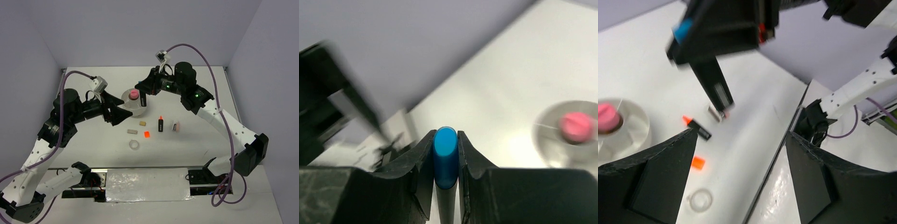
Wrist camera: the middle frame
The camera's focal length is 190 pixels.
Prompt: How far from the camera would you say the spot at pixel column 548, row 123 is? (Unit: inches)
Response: 15.6 inches.

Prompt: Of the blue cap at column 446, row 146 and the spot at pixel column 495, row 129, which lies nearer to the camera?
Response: The blue cap at column 446, row 146.

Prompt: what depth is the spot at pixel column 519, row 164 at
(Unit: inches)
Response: 17.9 inches.

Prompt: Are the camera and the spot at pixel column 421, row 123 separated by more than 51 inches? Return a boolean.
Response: False

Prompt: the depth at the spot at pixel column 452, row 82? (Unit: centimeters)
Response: 72.8 centimeters.

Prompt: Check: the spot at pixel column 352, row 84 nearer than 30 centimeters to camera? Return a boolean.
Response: True

